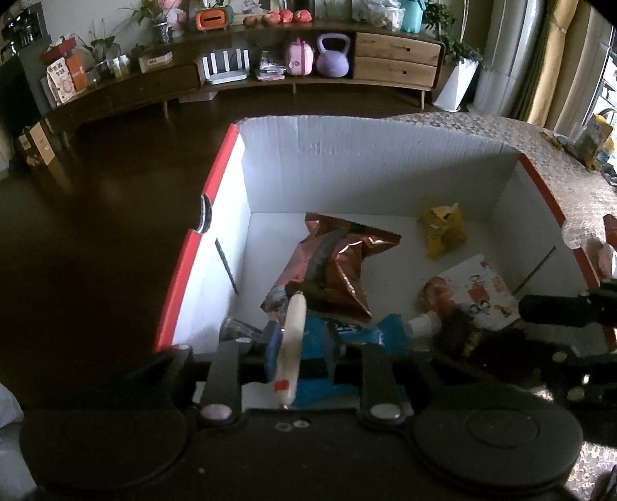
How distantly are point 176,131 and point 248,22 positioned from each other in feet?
2.305

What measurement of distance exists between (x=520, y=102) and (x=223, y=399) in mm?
2053

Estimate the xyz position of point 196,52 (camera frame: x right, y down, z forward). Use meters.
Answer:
(-0.578, -1.151, 1.182)

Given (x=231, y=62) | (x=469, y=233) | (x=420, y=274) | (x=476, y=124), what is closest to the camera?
(x=420, y=274)

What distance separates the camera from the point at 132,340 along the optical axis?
28.20 inches

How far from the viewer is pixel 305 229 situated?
0.277 metres

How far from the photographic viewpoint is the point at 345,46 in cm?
118.1

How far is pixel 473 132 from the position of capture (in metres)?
0.421

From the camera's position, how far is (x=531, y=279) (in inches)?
7.87

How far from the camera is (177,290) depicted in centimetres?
12.4

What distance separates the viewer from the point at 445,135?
0.693 ft

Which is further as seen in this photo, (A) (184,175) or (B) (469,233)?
(A) (184,175)

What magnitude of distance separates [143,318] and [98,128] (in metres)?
1.620

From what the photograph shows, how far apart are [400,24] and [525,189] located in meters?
1.510

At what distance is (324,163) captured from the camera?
0.802 feet

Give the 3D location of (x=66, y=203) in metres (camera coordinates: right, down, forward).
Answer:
(-1.185, -0.299, 1.062)

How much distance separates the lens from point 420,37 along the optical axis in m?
1.090

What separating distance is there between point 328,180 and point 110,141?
1.733 meters

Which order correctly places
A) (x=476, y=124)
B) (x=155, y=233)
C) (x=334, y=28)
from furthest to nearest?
(x=334, y=28) > (x=155, y=233) > (x=476, y=124)

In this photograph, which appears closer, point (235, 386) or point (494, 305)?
point (235, 386)

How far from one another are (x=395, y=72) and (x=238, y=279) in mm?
1576

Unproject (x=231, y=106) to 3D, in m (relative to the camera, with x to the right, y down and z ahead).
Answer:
(-0.400, -0.885, 1.425)
